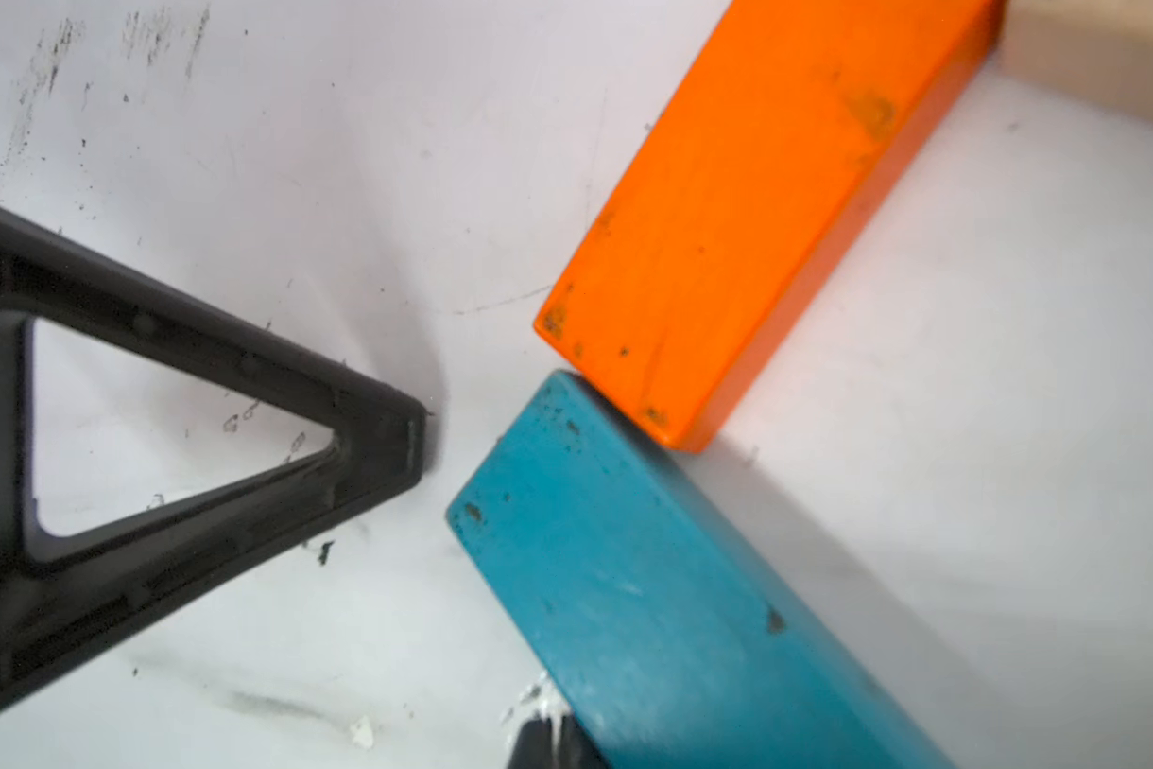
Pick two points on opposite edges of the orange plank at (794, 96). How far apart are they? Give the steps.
Actual span ≈ 3.0 cm
Opposite edges: (707, 42), (904, 166)
Span in pixels = √((904 − 707)² + (166 − 42)²) = 233 px
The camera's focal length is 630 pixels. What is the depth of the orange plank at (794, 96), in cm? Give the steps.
Depth = focal length × actual span / span in pixels = 630 × 3.0 / 233 = 8.1 cm
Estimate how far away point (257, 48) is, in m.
0.17
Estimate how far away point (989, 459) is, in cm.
7.5
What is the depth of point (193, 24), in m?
0.19
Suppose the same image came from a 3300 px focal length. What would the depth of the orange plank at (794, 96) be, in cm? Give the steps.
Depth = focal length × actual span / span in pixels = 3300 × 3.0 / 233 = 42.5 cm
